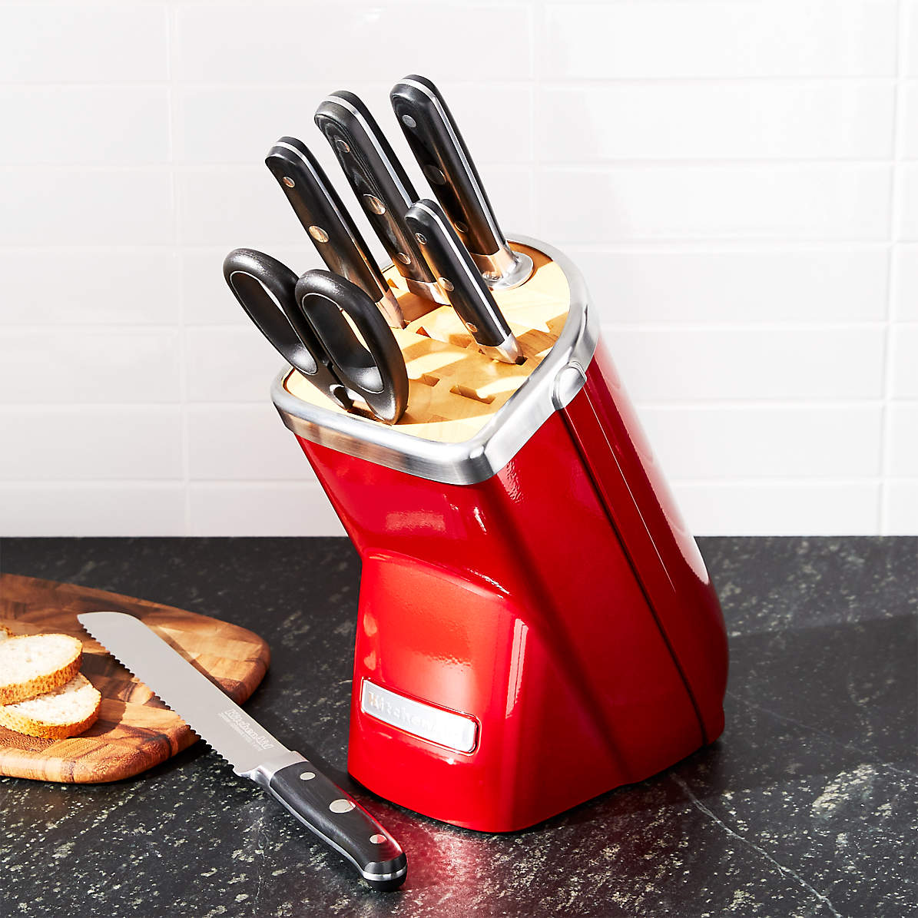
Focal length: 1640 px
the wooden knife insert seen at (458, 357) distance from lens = 75 cm
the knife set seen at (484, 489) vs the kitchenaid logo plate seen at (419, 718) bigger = the knife set
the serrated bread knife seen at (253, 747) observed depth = 81 cm
